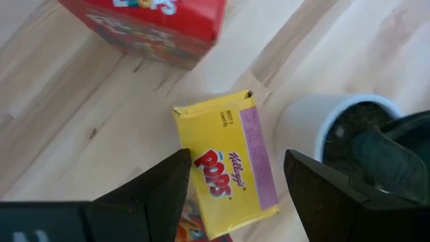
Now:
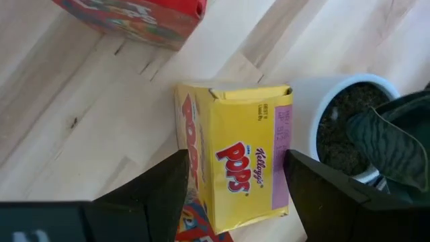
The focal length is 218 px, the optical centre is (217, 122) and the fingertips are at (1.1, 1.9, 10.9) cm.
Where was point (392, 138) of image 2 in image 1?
[394, 154]
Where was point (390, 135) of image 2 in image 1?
[392, 151]
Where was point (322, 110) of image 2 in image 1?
[327, 128]
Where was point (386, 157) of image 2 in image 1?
[390, 173]
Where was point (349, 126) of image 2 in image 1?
[355, 144]
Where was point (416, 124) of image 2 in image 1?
[419, 143]
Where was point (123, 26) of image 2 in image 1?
[145, 48]
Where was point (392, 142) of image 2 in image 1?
[395, 158]
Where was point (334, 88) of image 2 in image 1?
[338, 107]
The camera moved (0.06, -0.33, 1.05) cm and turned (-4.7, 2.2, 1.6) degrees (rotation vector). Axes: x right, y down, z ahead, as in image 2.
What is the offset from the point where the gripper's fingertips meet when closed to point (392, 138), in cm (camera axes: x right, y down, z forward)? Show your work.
Same point in image 1: (394, 154)
Lens distortion: small
Without the rotation = (394, 154) rotated by (4.7, -2.2, -1.6) degrees = (380, 131)
Parallax in x = 380 - 392 = -12 px
Pixels from centre = 380 - 217 = 163 px
Depth = (focal length × move right - pixels from centre × move ahead) / parallax = (218 × 0.06 - 163 × 1.05) / (-12) = (13.08 - 171.15) / (-12) = -158.07 / (-12) = 13.2 cm
Right of the camera = (x - centre x) × depth / focal length = (392 - 217) × 13.2 / 218 = 10.6 cm
Down from the camera = (y - centre y) × depth / focal length = (138 - 122) × 13.2 / 218 = 1.0 cm
Offset = (right, down, depth) - fingertips = (10.6, 1.0, 13.2) - (1.1, 1.9, 10.9) = (9.5, -0.9, 2.3) cm
Is that point where the fingertips would close? no
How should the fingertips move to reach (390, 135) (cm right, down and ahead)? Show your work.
Same point in image 1: (392, 151)
Lens distortion: small
Without the rotation = (392, 151) rotated by (4.7, -2.2, -1.6) degrees = (378, 128)
Parallax in x = 378 - 390 = -12 px
Pixels from centre = 378 - 217 = 161 px
Depth = (focal length × move right - pixels from centre × move ahead) / parallax = (218 × 0.06 - 161 × 1.05) / (-12) = (13.08 - 169.05) / (-12) = -155.97 / (-12) = 13.0 cm
Right of the camera = (x - centre x) × depth / focal length = (390 - 217) × 13.0 / 218 = 10.3 cm
Down from the camera = (y - centre y) × depth / focal length = (135 - 122) × 13.0 / 218 = 0.8 cm
Offset = (right, down, depth) - fingertips = (10.3, 0.8, 13.0) - (1.1, 1.9, 10.9) = (9.2, -1.1, 2.1) cm
Is that point where the fingertips would close? no
